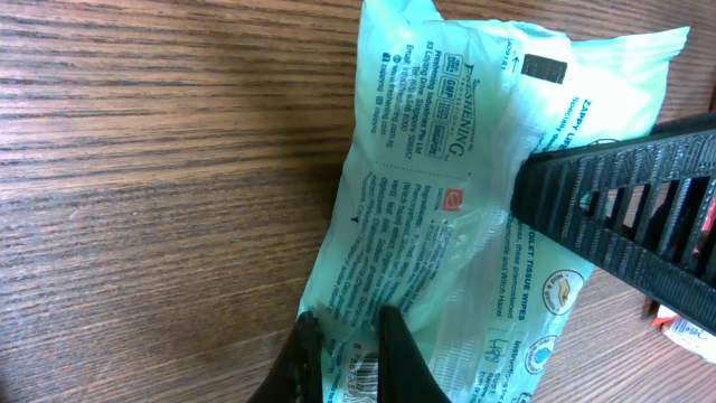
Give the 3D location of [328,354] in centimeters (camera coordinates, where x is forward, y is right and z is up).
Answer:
(9.1, -0.8, -3.8)

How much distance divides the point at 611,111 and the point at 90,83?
0.385 feet

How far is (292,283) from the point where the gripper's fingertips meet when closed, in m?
0.022

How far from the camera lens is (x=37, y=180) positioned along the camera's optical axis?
0.072m

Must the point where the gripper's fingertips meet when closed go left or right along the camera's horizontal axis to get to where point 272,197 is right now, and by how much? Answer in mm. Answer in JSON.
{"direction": "left", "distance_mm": 22}

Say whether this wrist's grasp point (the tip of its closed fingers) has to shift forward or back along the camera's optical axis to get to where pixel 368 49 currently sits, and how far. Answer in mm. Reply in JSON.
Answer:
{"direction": "back", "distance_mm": 18}

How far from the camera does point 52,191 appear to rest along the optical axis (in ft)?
0.241

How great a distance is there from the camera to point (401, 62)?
0.077 meters

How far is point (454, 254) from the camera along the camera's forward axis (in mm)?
91

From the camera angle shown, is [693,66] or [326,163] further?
[693,66]

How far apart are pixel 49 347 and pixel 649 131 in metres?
0.153

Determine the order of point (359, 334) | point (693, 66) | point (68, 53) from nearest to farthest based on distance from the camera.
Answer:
point (68, 53) < point (359, 334) < point (693, 66)

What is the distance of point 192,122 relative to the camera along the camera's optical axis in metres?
0.083

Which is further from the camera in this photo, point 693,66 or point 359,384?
point 693,66

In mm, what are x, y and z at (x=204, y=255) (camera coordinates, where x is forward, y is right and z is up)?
(90, -39, -13)

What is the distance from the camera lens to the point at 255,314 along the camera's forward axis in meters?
0.099

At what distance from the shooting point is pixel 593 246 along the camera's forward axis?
0.292 ft

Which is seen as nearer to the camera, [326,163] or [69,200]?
[69,200]

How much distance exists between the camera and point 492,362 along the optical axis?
98mm

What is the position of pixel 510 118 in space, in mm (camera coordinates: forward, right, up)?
(84, 35, 20)

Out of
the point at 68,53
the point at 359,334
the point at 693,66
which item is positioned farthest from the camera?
the point at 693,66

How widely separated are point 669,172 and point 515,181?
0.032m

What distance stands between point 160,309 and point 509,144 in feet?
0.306

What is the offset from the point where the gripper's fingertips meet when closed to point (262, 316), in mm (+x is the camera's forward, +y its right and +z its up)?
(5, -26, 2)

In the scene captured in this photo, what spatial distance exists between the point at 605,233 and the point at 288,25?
0.092 meters

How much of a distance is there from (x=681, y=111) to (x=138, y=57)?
233 millimetres

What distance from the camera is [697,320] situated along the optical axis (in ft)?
0.273
